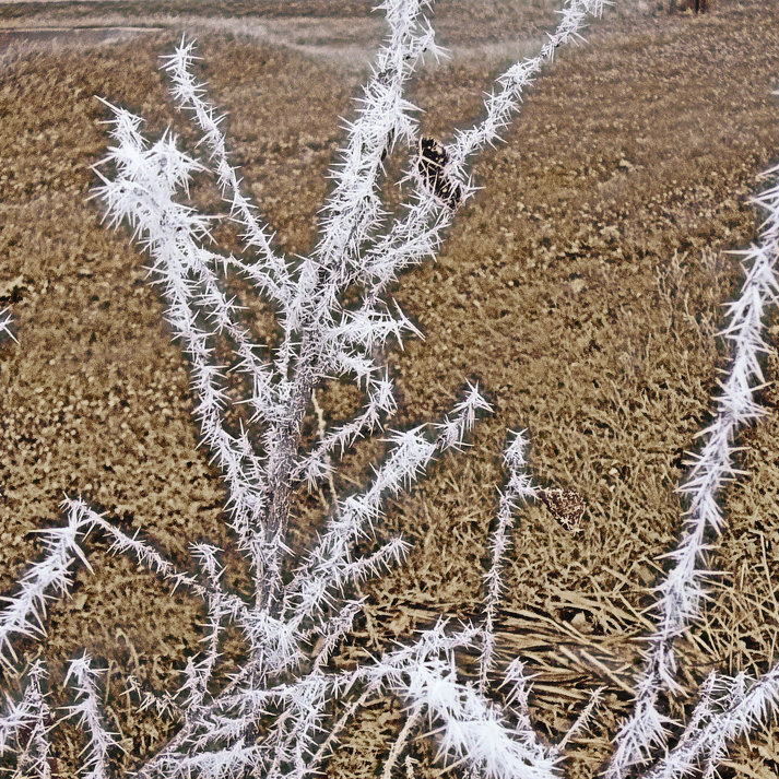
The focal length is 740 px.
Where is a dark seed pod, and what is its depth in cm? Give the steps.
Position in the image: (437, 172)
Edges: (421, 137), (452, 209)
Span in pixels = sqrt((452 - 421)**2 + (209 - 137)**2) = 78 px
True span ~ 2.1 cm
Depth = focal length * true span / span in pixels = 740 * 2.1 / 78 = 19.9 cm
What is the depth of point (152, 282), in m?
0.195
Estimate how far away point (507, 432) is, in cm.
19.4
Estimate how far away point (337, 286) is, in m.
0.192
